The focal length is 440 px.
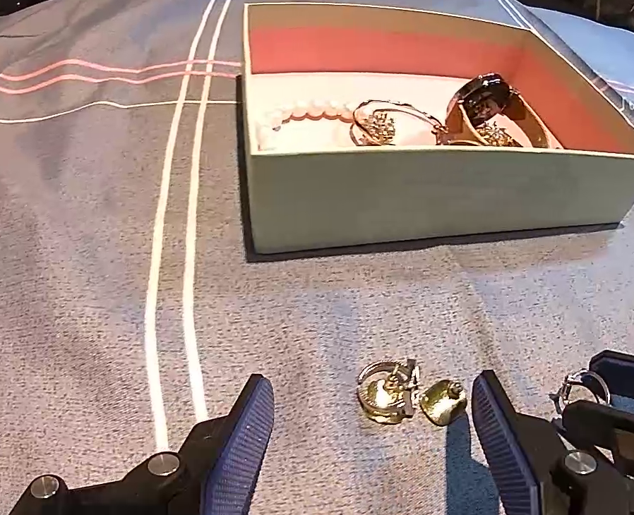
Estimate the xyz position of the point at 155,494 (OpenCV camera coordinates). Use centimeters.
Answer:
(-3.1, 4.2, 6.6)

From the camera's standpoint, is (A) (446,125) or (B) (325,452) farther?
(A) (446,125)

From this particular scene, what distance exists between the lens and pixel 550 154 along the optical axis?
14.8 centimetres

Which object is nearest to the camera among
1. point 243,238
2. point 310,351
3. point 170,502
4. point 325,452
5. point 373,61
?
point 170,502

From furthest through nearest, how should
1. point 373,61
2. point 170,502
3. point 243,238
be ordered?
point 373,61 > point 243,238 > point 170,502

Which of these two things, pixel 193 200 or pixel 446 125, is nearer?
pixel 193 200

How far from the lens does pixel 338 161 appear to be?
137 mm

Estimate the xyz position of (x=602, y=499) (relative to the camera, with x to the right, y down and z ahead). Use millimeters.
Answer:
(48, 42, 55)

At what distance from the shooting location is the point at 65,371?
0.122 metres

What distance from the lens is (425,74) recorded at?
10.73 inches

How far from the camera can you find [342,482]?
11.0cm

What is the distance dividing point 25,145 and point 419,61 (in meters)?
0.247

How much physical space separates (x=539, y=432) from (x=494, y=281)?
0.308ft

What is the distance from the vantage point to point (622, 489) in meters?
0.055

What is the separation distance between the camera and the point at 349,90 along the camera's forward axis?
0.249 meters

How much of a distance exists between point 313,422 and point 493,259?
0.104m

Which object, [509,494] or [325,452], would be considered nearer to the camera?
[509,494]

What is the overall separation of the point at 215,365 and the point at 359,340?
1.89 inches

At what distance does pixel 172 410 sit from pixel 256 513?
0.039 meters

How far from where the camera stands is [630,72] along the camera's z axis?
13.19 inches

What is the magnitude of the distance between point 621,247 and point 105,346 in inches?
9.28

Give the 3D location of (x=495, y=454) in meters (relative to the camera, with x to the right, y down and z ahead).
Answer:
(0.040, 0.046, 0.087)

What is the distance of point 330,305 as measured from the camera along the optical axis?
151 mm
